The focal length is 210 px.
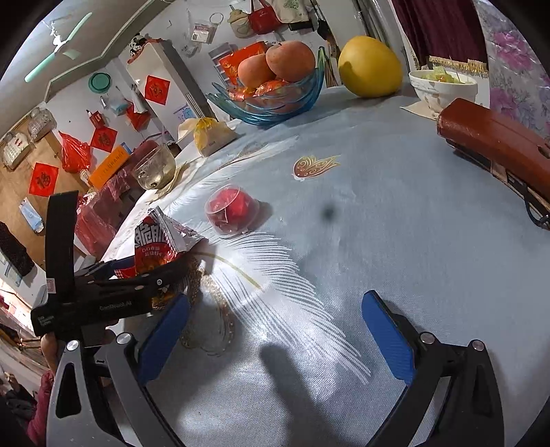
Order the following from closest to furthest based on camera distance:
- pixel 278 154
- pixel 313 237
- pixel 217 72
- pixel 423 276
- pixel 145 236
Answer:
1. pixel 423 276
2. pixel 313 237
3. pixel 145 236
4. pixel 278 154
5. pixel 217 72

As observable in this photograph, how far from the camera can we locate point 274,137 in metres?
0.318

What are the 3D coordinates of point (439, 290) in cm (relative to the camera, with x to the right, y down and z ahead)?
(9.2, 3.1, 9.1)

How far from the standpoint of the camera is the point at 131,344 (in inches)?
2.40

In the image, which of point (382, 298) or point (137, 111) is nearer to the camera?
point (382, 298)

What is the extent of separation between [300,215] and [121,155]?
1711 millimetres

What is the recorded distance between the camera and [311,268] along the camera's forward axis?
0.455 ft

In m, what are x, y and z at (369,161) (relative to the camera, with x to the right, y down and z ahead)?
(0.091, -0.071, 0.185)

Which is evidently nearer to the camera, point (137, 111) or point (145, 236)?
point (145, 236)

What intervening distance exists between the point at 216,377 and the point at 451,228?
185mm

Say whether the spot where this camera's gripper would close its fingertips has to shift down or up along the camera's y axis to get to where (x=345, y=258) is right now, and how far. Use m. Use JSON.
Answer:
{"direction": "up", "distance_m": 0.021}

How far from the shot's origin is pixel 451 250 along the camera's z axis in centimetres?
10.0

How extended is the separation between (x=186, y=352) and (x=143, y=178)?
37.6cm

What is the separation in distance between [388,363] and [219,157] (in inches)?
15.11

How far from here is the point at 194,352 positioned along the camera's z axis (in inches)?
5.08

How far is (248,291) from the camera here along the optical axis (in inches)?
5.74

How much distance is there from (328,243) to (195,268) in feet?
0.407

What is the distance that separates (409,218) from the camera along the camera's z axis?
0.422ft

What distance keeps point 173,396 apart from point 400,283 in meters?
0.174

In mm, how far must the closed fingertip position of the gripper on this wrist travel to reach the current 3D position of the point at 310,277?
24

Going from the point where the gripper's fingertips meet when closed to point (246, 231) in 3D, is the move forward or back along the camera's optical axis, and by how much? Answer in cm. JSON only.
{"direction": "forward", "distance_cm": 6.1}

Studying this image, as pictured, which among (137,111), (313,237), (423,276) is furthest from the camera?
(137,111)

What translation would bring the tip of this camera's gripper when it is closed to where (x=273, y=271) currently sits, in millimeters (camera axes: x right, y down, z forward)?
(-3, -10, 21)

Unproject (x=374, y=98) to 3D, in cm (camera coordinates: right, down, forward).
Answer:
(17.7, -24.7, 29.4)

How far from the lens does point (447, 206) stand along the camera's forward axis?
118 millimetres

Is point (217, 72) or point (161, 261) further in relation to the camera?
point (217, 72)

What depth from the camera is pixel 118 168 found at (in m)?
1.233
